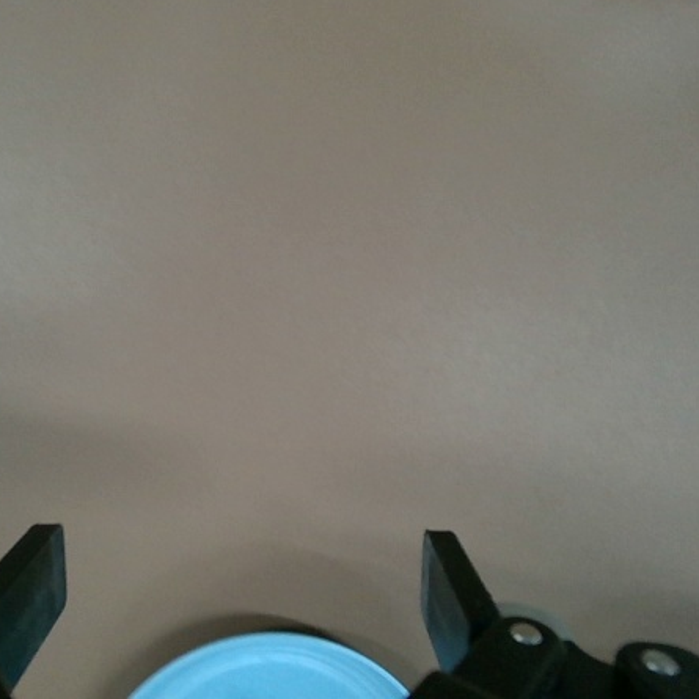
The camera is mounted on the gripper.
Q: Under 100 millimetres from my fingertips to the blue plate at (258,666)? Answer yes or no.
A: No
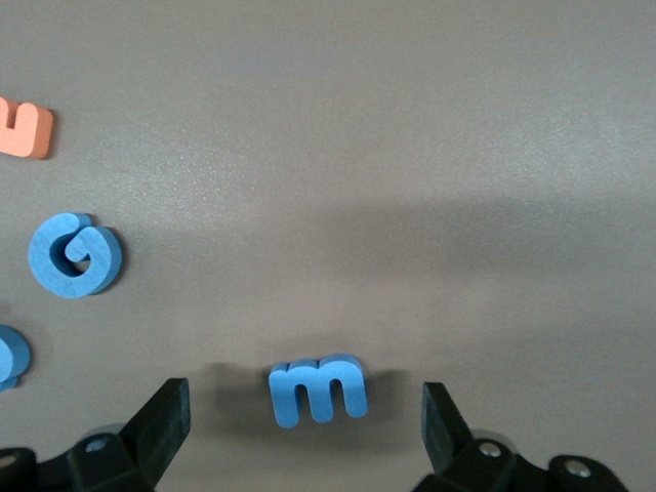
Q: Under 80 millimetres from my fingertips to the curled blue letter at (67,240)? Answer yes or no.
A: No
